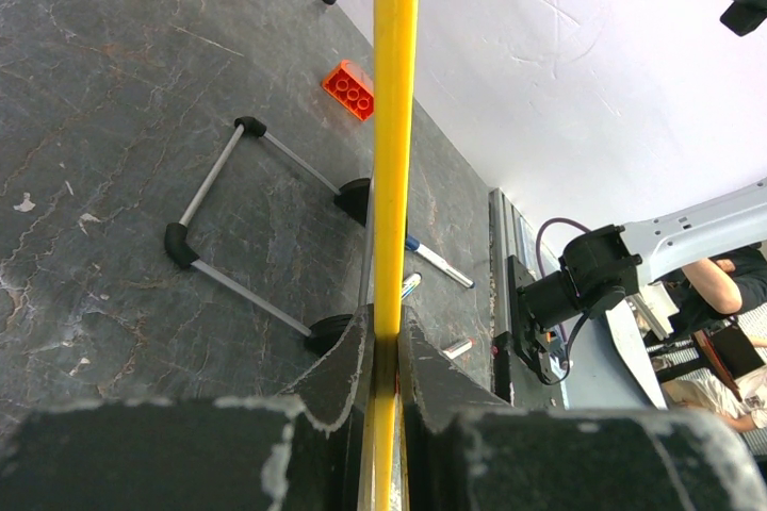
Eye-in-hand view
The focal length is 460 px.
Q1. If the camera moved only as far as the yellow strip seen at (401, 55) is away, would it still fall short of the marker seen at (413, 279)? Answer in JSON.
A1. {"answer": "yes"}

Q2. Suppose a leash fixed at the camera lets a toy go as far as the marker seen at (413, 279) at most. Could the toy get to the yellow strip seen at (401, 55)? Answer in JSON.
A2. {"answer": "yes"}

